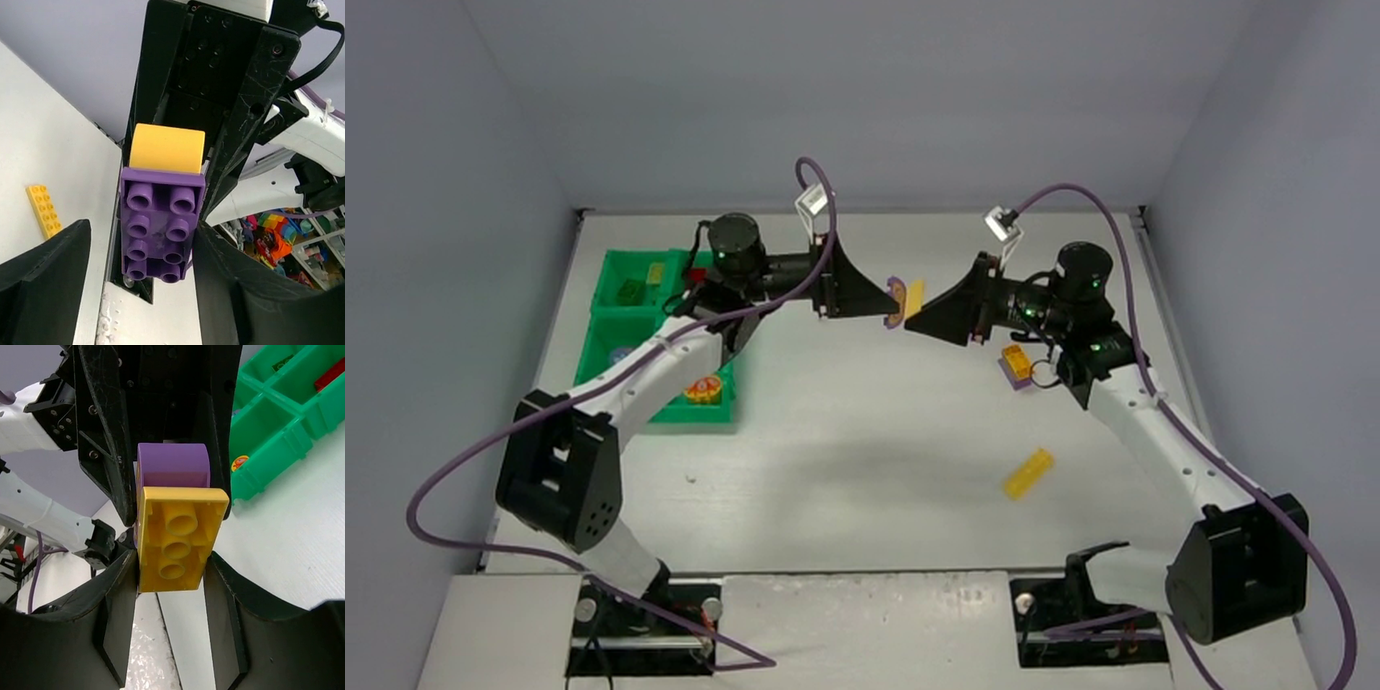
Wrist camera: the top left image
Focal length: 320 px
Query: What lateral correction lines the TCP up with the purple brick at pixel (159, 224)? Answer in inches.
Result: 0.4 inches right to line up with the purple brick at pixel (159, 224).
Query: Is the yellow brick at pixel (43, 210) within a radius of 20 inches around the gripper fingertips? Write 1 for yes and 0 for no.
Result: 1
